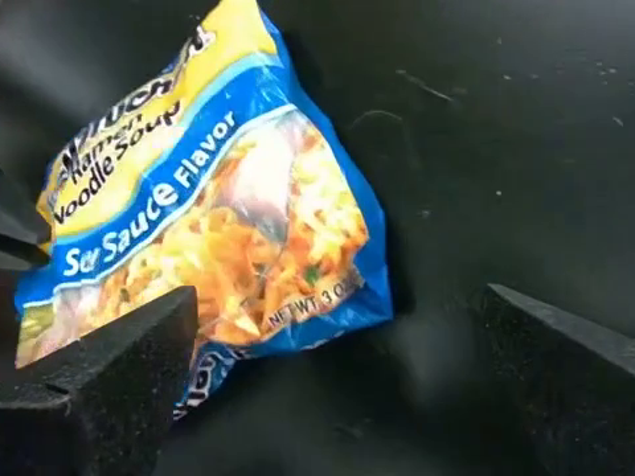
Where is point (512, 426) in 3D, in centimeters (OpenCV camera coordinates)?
(5.1, 5.0, 11.5)

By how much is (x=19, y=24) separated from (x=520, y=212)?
30.5cm

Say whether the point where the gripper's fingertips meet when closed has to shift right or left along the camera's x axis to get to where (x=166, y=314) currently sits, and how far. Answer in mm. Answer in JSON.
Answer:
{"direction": "left", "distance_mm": 39}

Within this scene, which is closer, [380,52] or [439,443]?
[439,443]

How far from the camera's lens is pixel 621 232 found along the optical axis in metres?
0.12

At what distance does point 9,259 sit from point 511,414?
0.18m

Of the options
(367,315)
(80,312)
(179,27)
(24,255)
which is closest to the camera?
(367,315)

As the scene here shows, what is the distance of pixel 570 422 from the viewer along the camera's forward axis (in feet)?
0.26

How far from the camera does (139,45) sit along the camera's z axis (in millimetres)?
210

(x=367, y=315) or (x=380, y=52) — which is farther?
(x=380, y=52)

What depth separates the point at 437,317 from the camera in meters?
0.13

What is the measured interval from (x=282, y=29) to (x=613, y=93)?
12.0cm

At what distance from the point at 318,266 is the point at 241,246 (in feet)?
0.07

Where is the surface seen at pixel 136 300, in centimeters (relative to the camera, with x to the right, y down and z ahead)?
(-5.4, 1.9, 12.8)

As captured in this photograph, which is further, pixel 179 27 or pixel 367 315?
pixel 179 27

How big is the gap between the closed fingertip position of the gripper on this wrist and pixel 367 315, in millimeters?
11

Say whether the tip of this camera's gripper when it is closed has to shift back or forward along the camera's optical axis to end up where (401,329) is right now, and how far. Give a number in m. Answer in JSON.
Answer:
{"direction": "forward", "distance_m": 0.023}

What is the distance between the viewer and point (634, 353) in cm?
7.2

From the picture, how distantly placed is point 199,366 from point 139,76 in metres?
0.15

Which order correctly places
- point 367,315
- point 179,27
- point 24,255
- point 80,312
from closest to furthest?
1. point 367,315
2. point 80,312
3. point 24,255
4. point 179,27

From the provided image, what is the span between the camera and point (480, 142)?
13.5cm

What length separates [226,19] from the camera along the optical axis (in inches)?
5.48

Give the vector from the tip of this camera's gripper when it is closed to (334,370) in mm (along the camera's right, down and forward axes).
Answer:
(-3, 24, 29)

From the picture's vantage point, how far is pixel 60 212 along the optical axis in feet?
0.52

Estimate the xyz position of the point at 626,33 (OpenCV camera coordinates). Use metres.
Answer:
(0.088, -0.058, 0.125)

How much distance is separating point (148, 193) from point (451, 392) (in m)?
0.11

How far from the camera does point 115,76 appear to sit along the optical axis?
0.21 metres
